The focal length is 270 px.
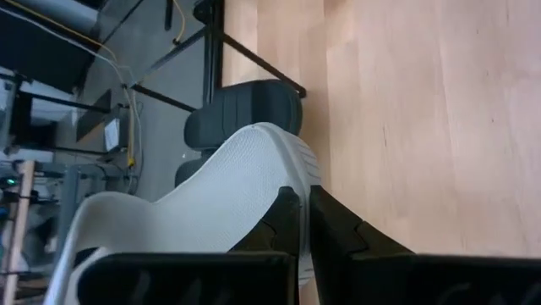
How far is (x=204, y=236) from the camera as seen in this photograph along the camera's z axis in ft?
0.55

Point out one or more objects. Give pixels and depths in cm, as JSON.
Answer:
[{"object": "pale grey slide", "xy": [211, 187], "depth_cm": 16.6}]

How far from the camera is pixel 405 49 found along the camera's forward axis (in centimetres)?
32.3

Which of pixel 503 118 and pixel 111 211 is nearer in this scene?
pixel 111 211

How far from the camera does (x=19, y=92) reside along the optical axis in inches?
105.30

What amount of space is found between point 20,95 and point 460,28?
3629 millimetres

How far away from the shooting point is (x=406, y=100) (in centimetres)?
31.3

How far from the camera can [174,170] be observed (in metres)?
2.35

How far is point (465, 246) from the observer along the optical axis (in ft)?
0.84

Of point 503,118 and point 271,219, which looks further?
point 503,118

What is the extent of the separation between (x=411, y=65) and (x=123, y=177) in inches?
121.99

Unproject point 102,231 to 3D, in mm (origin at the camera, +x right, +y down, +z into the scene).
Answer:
(-112, 50, 179)

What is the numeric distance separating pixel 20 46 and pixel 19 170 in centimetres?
250.3

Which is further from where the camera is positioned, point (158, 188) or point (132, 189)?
point (132, 189)

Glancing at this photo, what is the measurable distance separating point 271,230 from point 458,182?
0.883 feet

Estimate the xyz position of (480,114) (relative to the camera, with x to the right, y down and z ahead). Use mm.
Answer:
(202, -40, 263)

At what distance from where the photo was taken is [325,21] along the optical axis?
0.41 meters

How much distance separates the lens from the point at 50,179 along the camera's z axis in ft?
8.59
